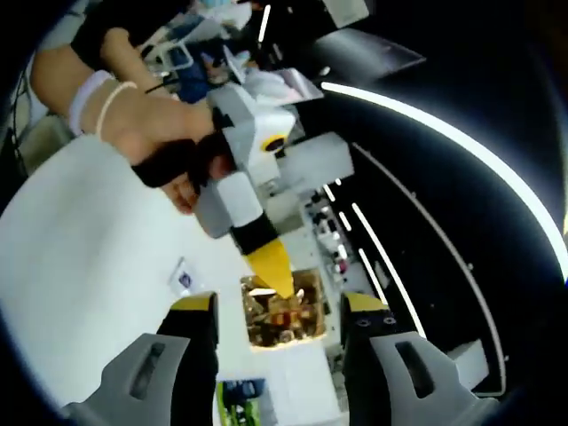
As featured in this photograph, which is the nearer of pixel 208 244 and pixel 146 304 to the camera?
pixel 146 304

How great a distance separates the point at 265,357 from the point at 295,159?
407.0 centimetres

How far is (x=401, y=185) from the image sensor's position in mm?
2824

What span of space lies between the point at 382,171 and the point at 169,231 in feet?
12.57

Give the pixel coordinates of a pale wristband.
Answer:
(77, 108)

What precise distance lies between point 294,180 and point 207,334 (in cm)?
421.6

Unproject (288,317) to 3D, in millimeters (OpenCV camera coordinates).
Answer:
(5, 74, 118)

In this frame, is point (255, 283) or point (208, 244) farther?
point (208, 244)

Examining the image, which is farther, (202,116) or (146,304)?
(146,304)

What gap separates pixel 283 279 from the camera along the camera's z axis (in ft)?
0.41

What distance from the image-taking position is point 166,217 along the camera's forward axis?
0.26 metres

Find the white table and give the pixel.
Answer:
(80, 266)

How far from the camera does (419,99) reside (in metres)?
1.62

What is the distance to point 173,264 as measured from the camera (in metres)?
0.24

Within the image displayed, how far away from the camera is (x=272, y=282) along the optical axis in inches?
4.79

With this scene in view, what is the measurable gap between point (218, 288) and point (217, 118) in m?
0.30

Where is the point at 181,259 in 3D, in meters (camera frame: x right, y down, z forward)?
(-0.159, 0.074, 0.261)

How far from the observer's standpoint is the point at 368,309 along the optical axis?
0.270 feet

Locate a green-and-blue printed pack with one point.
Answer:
(239, 397)

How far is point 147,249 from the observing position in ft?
0.66
